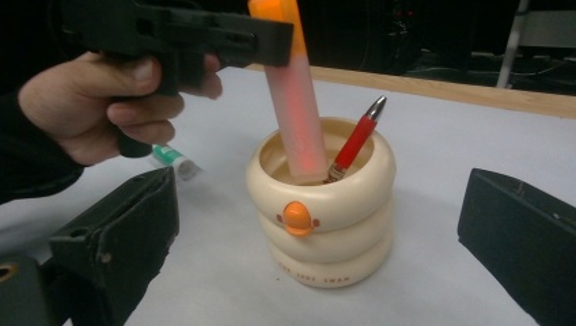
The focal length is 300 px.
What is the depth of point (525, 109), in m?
0.387
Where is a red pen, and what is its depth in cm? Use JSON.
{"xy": [364, 127], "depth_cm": 19.4}
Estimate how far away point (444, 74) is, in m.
1.767
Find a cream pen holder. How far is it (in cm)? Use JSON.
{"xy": [325, 220], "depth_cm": 16.9}
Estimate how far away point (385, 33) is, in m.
1.599
